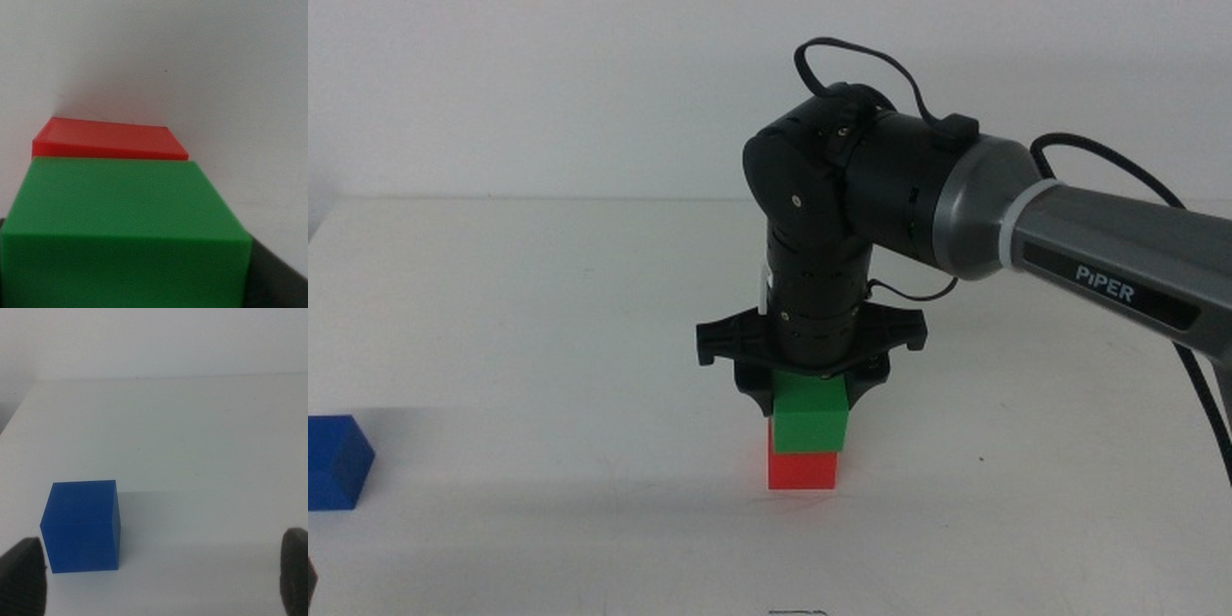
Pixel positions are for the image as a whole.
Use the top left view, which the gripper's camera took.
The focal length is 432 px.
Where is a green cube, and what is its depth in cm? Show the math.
Pixel: (123, 231)
Endpoints: (0, 232), (245, 232)
Apparent size = 245 - 0 = 245 px
Real size ≈ 5.5 cm
Depth = focal length * real size / apparent size = 432 * 5.5 / 245 = 9.7 cm
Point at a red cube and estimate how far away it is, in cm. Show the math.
Pixel: (109, 140)
Endpoints: (36, 137), (177, 140)
Apparent size = sqrt((177 - 36)^2 + (140 - 137)^2) = 141 px
Real size ≈ 5.4 cm
Depth = focal length * real size / apparent size = 432 * 5.4 / 141 = 16.5 cm
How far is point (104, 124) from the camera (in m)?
0.179
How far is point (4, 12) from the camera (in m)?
0.175
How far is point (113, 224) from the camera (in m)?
0.095
